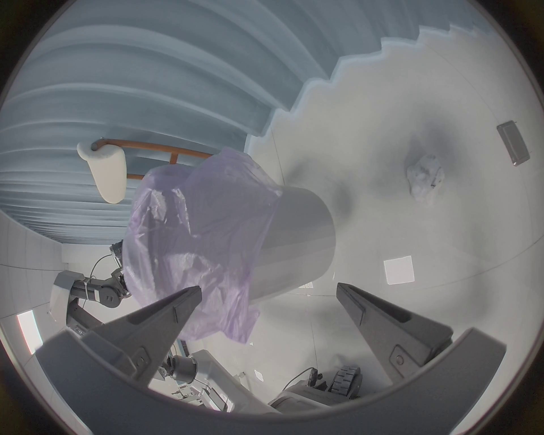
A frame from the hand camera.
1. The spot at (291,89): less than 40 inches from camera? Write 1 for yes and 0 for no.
1
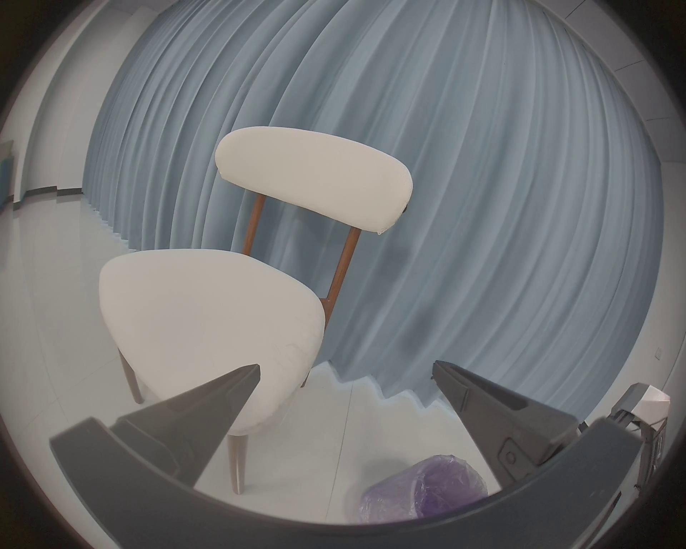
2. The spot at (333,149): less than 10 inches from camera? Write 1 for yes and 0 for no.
0
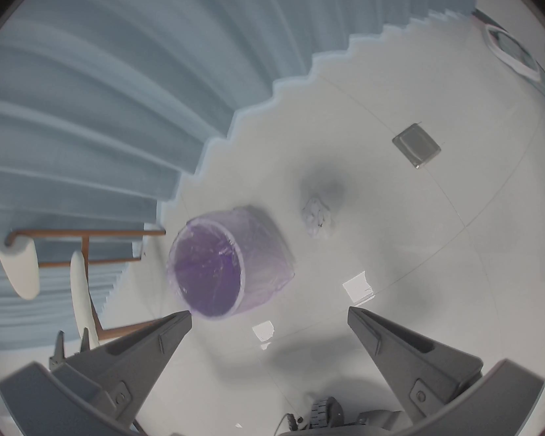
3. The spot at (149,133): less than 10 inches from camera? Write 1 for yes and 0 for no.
0
